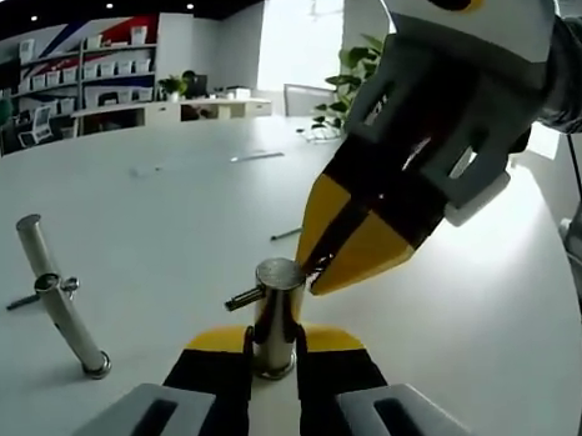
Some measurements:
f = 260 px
[INFO] the surface at (399,275)–the held metal pin at (276,309) distance: 14.6 cm
[INFO] the surface at (399,275) observed depth: 20.8 cm
[INFO] line length the surface at (350,189) to the surface at (457,232): 26.3 cm
[INFO] range to the surface at (185,96): 296.2 cm
[INFO] depth at the held metal pin at (276,309): 9.9 cm
